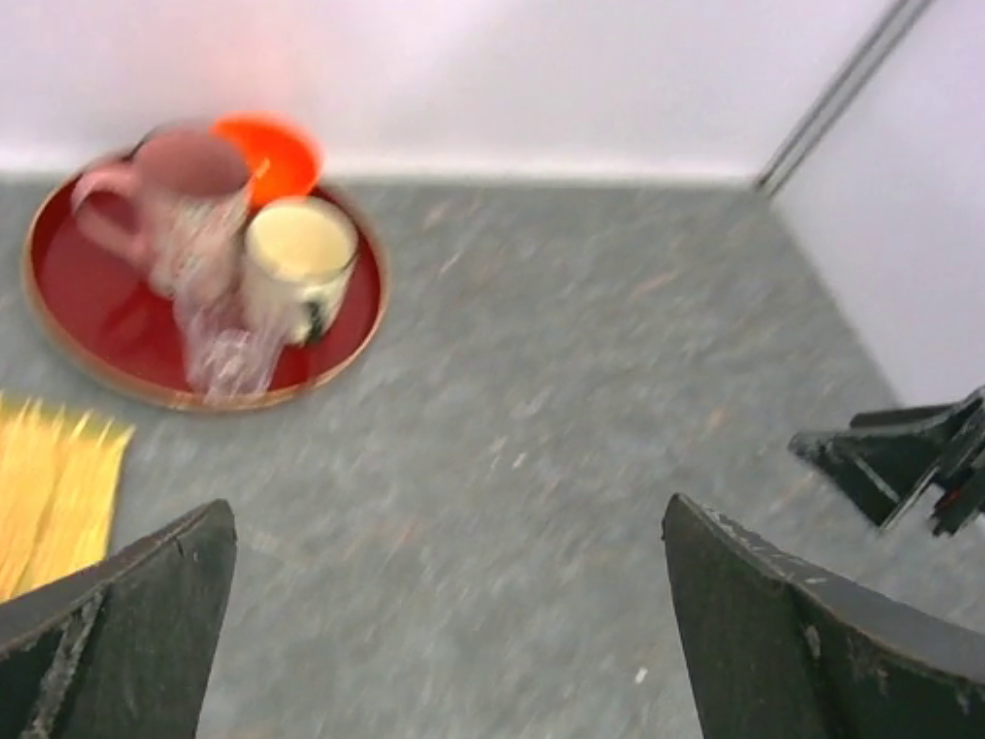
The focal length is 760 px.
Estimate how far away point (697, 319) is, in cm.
83.9
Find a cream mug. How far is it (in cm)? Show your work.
Position in the image: (299, 245)
Opposite edges: (300, 198), (300, 344)
Apparent size = 344 - 198 = 146 px
True size ~ 12.2 cm
Depth = focal length * true size / apparent size = 760 * 12.2 / 146 = 63.5 cm
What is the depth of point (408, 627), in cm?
56.7
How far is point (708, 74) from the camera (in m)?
0.865
